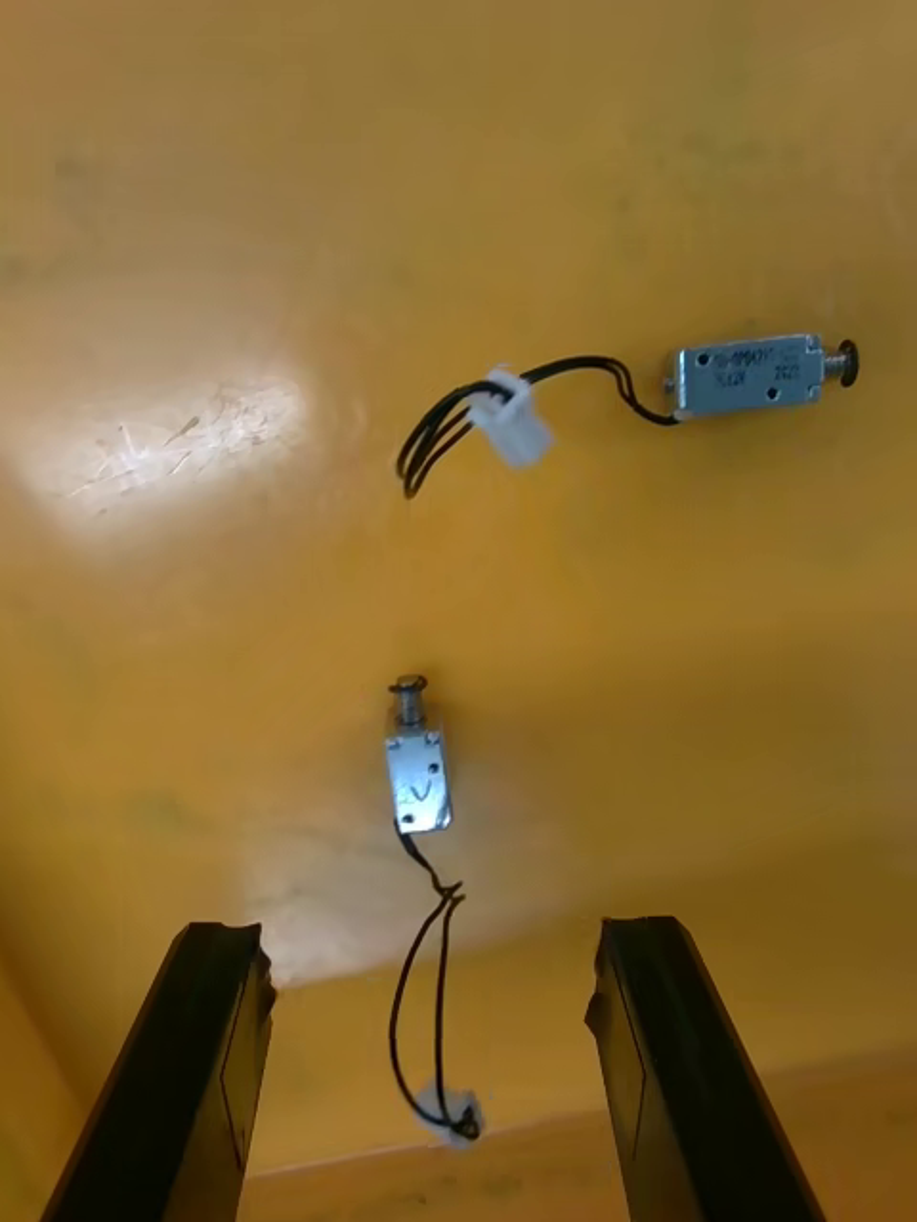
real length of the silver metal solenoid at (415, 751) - 0.03 metres.
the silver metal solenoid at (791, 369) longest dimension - 0.03 metres.
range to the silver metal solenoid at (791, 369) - 0.11 metres.
